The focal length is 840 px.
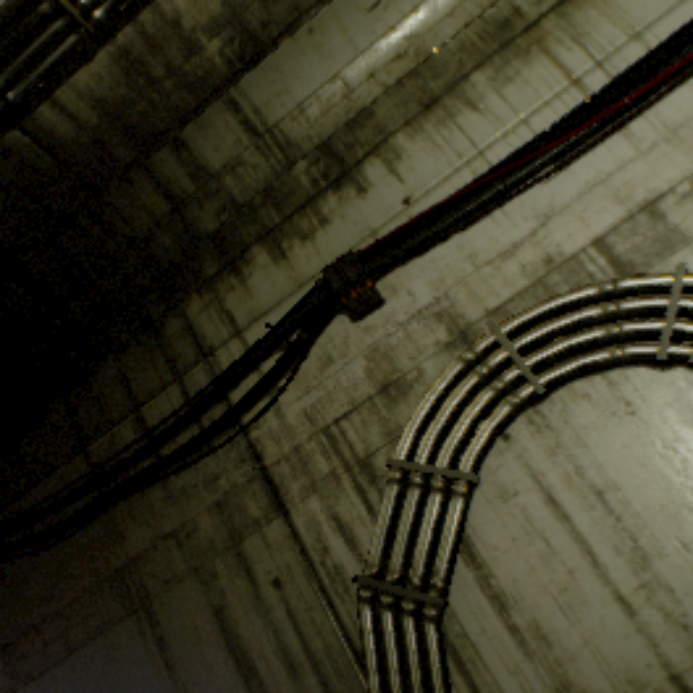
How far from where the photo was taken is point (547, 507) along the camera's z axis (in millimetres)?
3950

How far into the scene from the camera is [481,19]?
5101mm

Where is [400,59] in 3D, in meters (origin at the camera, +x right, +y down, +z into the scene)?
(0.27, -1.63, 5.19)

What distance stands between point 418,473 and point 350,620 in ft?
2.63

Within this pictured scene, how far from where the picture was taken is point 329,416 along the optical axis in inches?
178

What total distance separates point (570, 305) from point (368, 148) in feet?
5.22

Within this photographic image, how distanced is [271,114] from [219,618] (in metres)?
3.00

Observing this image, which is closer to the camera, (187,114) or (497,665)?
(497,665)

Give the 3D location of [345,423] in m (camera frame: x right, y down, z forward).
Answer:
(-0.02, 0.43, 4.48)

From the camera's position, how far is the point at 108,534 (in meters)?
4.78

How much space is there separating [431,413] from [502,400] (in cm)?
34

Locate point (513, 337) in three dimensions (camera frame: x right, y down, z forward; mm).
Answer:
(785, -18, 4278)

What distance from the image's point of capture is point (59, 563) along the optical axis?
190 inches

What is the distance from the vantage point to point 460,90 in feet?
16.3

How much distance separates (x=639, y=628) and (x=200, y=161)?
141 inches

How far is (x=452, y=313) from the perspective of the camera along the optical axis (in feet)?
14.7

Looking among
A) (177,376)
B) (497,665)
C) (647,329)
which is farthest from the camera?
(177,376)

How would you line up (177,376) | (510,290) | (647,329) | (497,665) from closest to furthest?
(497,665)
(647,329)
(510,290)
(177,376)

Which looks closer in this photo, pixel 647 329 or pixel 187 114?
pixel 647 329

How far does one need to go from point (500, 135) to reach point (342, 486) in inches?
80.7

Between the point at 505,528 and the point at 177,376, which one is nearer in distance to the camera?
the point at 505,528

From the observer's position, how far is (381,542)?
408cm

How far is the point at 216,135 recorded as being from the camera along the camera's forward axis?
17.2ft
